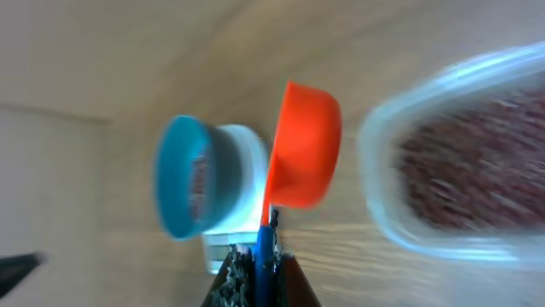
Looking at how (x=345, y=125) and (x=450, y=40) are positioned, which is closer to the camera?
(x=450, y=40)

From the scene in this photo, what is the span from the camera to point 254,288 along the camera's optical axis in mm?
72

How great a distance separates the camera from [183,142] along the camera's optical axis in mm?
479

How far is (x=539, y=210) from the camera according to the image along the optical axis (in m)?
0.206

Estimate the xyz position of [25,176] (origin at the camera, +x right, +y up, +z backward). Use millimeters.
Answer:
(-748, -68, -928)

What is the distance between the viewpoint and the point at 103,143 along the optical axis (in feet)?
3.593

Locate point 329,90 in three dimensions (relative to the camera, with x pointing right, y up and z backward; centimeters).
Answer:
(6.8, 7.5, -37.3)

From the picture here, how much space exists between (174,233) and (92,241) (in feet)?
2.581

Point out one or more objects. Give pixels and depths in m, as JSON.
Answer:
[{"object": "red scoop", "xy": [302, 148], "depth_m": 0.133}]

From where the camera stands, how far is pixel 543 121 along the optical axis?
0.202 metres

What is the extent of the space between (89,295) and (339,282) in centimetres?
100.1

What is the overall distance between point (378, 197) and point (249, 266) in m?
0.179

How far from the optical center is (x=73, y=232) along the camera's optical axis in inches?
39.35

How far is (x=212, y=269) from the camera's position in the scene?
0.498 metres

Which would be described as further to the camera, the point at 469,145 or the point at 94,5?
the point at 94,5

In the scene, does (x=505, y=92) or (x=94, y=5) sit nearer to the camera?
(x=505, y=92)

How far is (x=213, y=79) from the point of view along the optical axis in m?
0.576

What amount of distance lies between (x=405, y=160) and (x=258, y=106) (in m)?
0.263
